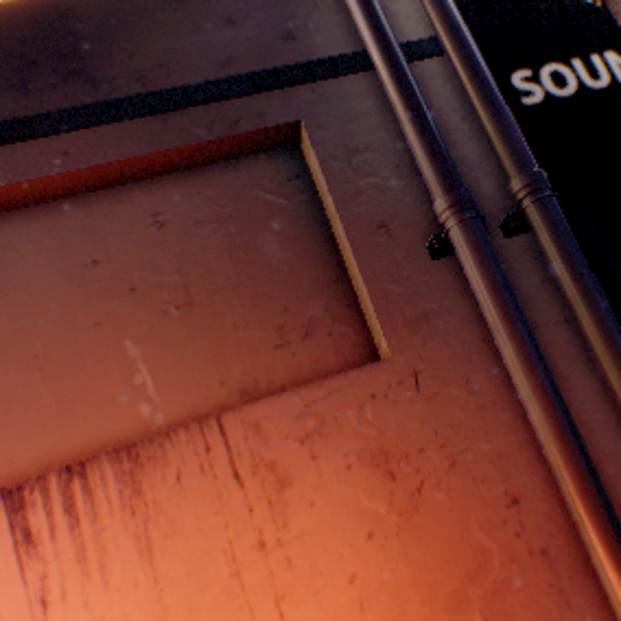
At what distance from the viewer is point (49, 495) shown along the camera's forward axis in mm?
3647

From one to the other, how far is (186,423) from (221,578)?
0.87 m

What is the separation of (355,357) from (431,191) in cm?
108

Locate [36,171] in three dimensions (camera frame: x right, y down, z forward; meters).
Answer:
(-1.53, -0.82, 4.23)

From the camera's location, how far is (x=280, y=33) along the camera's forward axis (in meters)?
4.64

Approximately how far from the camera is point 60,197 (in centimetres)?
447

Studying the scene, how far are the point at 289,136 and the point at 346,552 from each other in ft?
8.30

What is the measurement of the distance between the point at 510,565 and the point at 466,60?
2.92m

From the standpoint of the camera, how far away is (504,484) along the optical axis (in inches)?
145

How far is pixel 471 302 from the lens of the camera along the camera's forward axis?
402cm

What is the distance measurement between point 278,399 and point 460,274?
1268 millimetres

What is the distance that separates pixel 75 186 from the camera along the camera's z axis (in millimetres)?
4406

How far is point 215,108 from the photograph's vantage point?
4.42 meters

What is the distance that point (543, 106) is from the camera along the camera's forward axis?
428 centimetres

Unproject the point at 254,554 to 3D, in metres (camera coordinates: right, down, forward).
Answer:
(-0.23, 1.14, 3.56)

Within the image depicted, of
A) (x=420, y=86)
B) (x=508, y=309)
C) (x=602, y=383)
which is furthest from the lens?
(x=420, y=86)

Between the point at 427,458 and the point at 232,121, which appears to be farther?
the point at 232,121

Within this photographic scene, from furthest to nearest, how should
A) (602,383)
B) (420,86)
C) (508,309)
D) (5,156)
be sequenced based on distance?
1. (420,86)
2. (5,156)
3. (602,383)
4. (508,309)

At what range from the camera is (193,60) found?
4.54 meters

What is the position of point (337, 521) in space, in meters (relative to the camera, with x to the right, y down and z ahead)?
(0.16, 1.03, 3.62)

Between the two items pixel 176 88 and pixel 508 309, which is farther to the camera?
pixel 176 88

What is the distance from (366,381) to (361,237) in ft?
2.85

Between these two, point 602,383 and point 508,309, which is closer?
point 508,309
